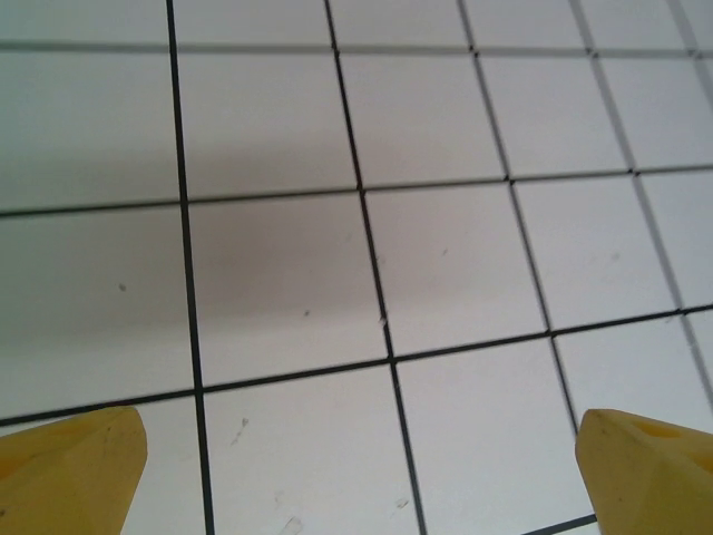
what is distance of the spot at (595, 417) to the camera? 0.088 m
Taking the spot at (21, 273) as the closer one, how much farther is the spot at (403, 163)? 0.059 m
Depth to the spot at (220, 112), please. 0.256 m
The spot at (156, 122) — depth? 0.246 m
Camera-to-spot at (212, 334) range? 0.222 m
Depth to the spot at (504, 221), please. 0.274 m
